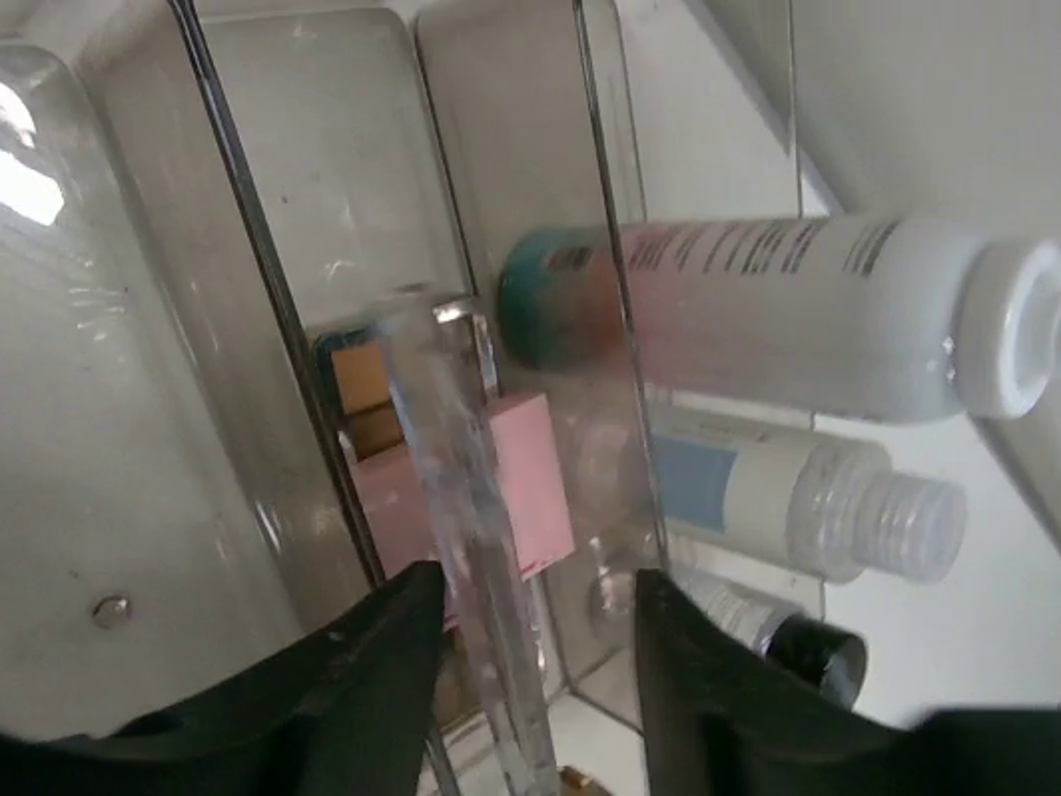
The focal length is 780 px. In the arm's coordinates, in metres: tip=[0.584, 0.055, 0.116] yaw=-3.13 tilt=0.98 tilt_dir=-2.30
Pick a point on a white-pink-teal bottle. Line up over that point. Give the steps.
White-pink-teal bottle: at (792, 300)
Going straight down, the gripper lands at: (396, 531)
Error right in the picture: about 0.053 m
Error up in the picture: about 0.052 m
Picture right, in the arm's axes = (cos(yaw), sin(yaw)) = (cos(-3.13), sin(-3.13)) = (-1.000, -0.012)
Picture up, in the arm's axes = (-sin(yaw), cos(yaw)) = (0.012, -1.000)
Move = error right * picture right + error up * picture up = 0.053 * (-1.000, -0.012) + 0.052 * (0.012, -1.000) = (-0.052, -0.053) m
Goal = tip + move = (0.584, 0.055) + (-0.052, -0.053) = (0.532, 0.002) m
Distance to move = sqrt((-0.052)^2 + (-0.053)^2) = 0.074 m
Lined up before the move (within 0.02 m)? 0.074 >= 0.02, so no
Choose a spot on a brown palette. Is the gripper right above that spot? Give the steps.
Brown palette: at (359, 376)
Going straight down, the gripper lands at: (396, 531)
Error right in the picture: about 0.004 m
Error up in the picture: about 0.034 m
Picture right, in the arm's axes = (cos(yaw), sin(yaw)) = (cos(-3.13), sin(-3.13)) = (-1.000, -0.012)
Picture up, in the arm's axes = (-sin(yaw), cos(yaw)) = (0.012, -1.000)
Move = error right * picture right + error up * picture up = 0.004 * (-1.000, -0.012) + 0.034 * (0.012, -1.000) = (-0.004, -0.034) m
Goal = tip + move = (0.584, 0.055) + (-0.004, -0.034) = (0.580, 0.021) m
Distance to move = sqrt((-0.004)^2 + (-0.034)^2) = 0.034 m
Lined up (within 0.02 m)? 0.034 >= 0.02, so no
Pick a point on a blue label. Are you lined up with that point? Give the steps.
Blue label: at (695, 481)
Going straight down, the gripper lands at: (396, 531)
Error right in the picture: about 0.084 m
Error up in the picture: about 0.003 m
Picture right, in the arm's axes = (cos(yaw), sin(yaw)) = (cos(-3.13), sin(-3.13)) = (-1.000, -0.012)
Picture up, in the arm's axes = (-sin(yaw), cos(yaw)) = (0.012, -1.000)
Move = error right * picture right + error up * picture up = 0.084 * (-1.000, -0.012) + 0.003 * (0.012, -1.000) = (-0.084, -0.004) m
Goal = tip + move = (0.584, 0.055) + (-0.084, -0.004) = (0.500, 0.051) m
Distance to move = sqrt((-0.084)^2 + (-0.004)^2) = 0.084 m
Lined up (within 0.02 m)? 0.084 >= 0.02, so no
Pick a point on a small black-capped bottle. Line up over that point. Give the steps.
Small black-capped bottle: at (816, 649)
Going straight down, the gripper lands at: (396, 531)
Error right in the picture: about 0.104 m
Error up in the picture: about -0.045 m
Picture right, in the arm's axes = (cos(yaw), sin(yaw)) = (cos(-3.13), sin(-3.13)) = (-1.000, -0.012)
Picture up, in the arm's axes = (-sin(yaw), cos(yaw)) = (0.012, -1.000)
Move = error right * picture right + error up * picture up = 0.104 * (-1.000, -0.012) + (-0.045) * (0.012, -1.000) = (-0.105, 0.044) m
Goal = tip + move = (0.584, 0.055) + (-0.105, 0.044) = (0.479, 0.099) m
Distance to move = sqrt((-0.105)^2 + 0.044^2) = 0.114 m
Lined up before the move (within 0.02 m)? 0.114 >= 0.02, so no
